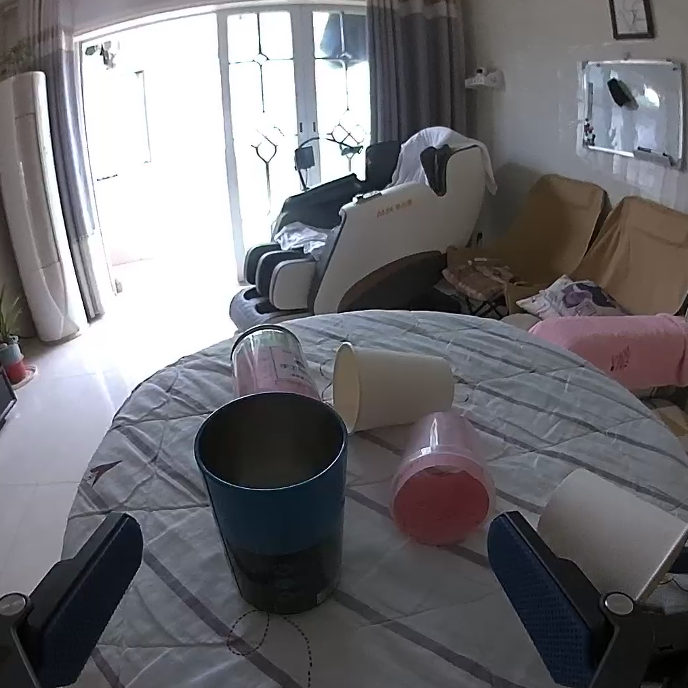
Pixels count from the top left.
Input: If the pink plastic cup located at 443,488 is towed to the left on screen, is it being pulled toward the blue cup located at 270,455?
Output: yes
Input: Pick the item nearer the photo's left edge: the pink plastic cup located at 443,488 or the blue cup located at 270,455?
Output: the blue cup
